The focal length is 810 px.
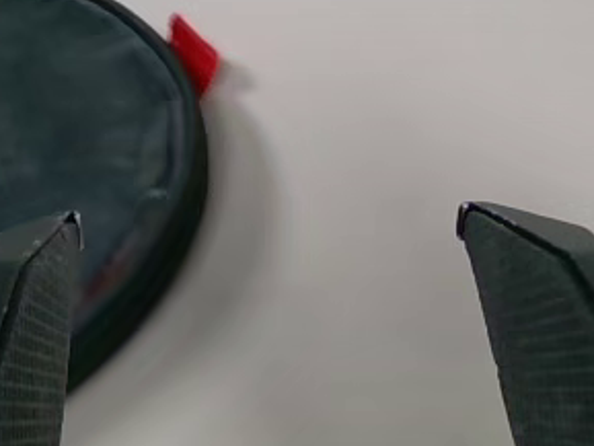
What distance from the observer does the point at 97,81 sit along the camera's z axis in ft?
0.79

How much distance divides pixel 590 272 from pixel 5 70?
0.698 feet

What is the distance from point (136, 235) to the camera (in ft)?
0.67

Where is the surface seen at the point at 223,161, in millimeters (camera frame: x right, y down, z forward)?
(-22, -19, 242)

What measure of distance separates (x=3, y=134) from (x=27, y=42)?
4.0 centimetres

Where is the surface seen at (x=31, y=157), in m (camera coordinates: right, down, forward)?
(-0.076, -0.019, 0.225)

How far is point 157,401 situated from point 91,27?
12.8 cm

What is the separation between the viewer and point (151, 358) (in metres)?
0.20

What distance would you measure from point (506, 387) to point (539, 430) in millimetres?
12

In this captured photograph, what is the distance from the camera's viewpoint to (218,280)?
8.50 inches

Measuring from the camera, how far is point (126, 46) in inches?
9.82

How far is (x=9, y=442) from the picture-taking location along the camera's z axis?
0.07 meters

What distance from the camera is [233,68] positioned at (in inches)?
10.56

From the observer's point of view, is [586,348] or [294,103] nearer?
[586,348]

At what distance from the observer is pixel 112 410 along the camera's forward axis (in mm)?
193

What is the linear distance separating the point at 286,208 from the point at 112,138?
0.176ft

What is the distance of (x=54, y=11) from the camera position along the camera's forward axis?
0.26 meters

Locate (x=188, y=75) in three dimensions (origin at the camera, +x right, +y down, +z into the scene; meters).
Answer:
(-0.035, -0.047, 0.253)

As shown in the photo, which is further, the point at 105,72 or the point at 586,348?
the point at 105,72

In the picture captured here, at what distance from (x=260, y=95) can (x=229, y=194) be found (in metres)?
0.04
